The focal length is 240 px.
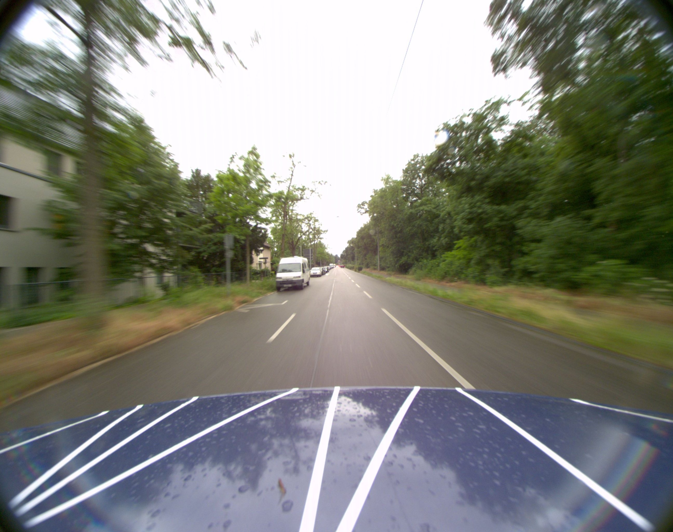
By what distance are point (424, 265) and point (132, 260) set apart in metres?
31.6

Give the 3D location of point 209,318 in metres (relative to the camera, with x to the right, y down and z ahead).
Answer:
(-4.53, 1.74, 8.33)

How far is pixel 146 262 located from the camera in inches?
533

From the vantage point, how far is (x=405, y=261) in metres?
36.4

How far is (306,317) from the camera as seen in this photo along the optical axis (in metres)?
8.04

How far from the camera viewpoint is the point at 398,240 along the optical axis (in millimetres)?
37263

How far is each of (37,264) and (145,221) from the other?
4.40m

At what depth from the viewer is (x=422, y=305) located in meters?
9.94

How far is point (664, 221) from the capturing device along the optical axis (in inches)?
370

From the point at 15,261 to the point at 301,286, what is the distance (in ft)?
42.3

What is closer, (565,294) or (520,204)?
(565,294)

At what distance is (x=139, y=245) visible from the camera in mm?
12171

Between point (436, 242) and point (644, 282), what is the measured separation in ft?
71.2

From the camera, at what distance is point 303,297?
1317 cm

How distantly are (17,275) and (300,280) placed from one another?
41.6 feet

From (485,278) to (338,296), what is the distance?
38.9 ft

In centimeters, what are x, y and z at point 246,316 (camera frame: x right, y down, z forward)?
(-336, 175, 867)

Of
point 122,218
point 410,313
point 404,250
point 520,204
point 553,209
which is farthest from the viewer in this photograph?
point 404,250

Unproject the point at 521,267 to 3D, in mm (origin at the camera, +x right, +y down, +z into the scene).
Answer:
(12131, -91, 15597)

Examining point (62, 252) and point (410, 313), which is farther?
point (62, 252)

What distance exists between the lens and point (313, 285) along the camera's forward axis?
21098 mm

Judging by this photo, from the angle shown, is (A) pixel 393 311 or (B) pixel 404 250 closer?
(A) pixel 393 311

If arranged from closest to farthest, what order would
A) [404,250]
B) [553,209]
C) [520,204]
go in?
1. [553,209]
2. [520,204]
3. [404,250]
